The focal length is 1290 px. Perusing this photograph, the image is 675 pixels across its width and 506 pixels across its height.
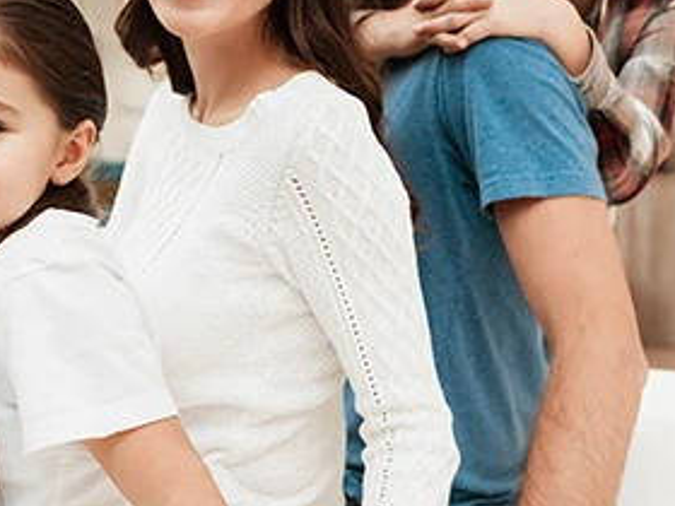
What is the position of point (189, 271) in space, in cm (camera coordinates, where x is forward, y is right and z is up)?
(103, -12, -1)

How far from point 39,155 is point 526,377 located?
2.28ft

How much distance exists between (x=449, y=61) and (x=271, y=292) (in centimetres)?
39

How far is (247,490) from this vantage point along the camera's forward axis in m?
1.05

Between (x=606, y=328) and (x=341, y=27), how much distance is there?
373 millimetres

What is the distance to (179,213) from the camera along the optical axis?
1082 mm

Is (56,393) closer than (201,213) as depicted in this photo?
Yes

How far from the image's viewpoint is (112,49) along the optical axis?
354 inches

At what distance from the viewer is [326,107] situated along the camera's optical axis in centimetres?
102

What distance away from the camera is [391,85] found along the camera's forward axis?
1.38m

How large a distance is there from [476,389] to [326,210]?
0.44 metres

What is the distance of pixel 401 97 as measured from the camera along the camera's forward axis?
4.47 ft

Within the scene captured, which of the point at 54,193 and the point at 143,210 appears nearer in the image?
the point at 54,193

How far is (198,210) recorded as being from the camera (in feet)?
3.47

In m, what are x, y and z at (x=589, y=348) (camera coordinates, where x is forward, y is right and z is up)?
(1.20, 0.23, -0.09)

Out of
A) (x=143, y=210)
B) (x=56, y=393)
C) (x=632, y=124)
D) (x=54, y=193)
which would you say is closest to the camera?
(x=56, y=393)

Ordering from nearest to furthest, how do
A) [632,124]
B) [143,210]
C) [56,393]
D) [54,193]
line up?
[56,393]
[54,193]
[143,210]
[632,124]

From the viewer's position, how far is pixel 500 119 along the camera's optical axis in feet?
4.08

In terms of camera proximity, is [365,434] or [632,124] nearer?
[365,434]

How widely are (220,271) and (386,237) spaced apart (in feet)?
0.45

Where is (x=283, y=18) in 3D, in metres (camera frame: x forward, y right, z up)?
(1.12, -0.05, 0.21)

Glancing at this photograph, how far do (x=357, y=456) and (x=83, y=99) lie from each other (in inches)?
23.6

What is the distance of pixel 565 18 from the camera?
4.26 feet
